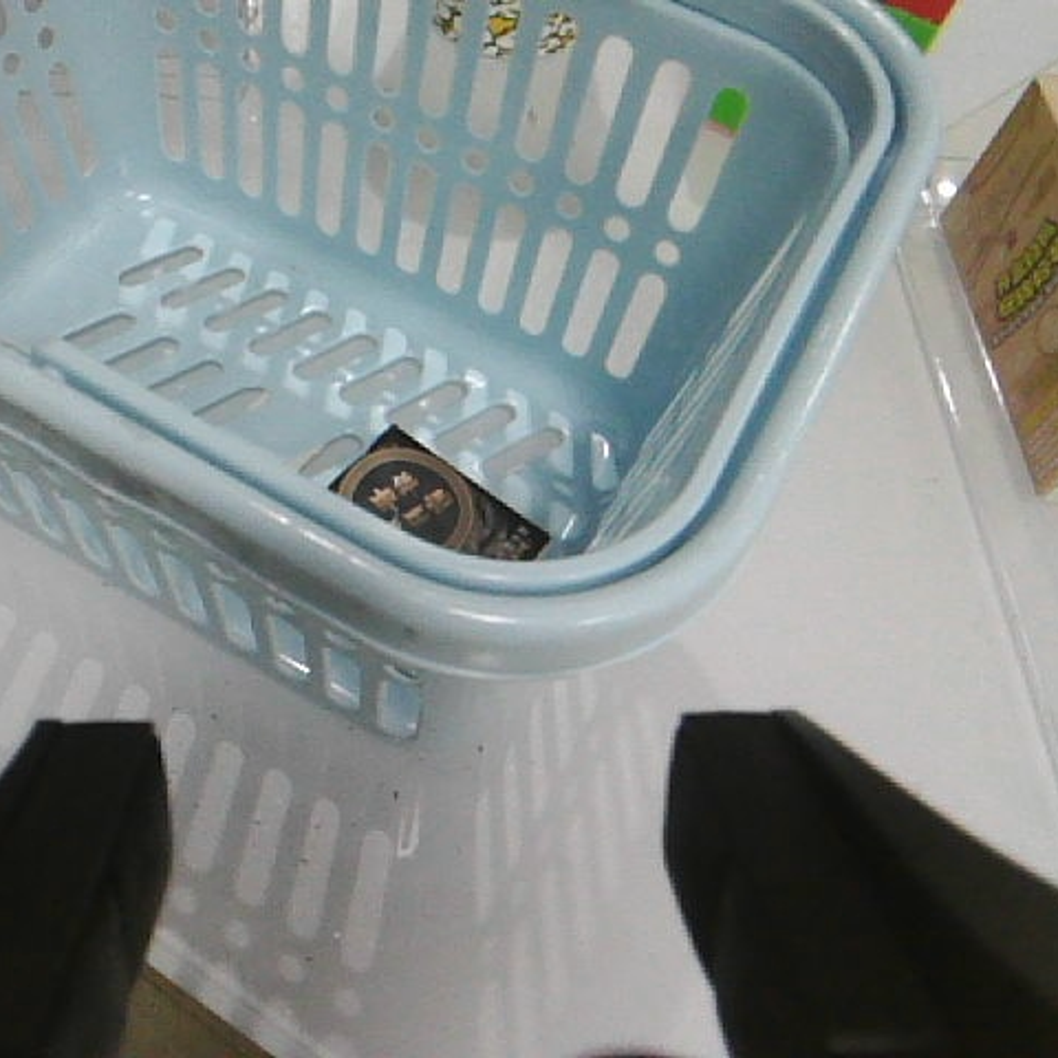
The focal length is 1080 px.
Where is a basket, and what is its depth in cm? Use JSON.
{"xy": [133, 258], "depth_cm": 46.0}
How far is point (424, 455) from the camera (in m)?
0.388
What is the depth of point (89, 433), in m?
0.210
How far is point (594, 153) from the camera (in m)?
0.363
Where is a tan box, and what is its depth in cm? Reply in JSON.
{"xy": [1026, 225], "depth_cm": 44.4}
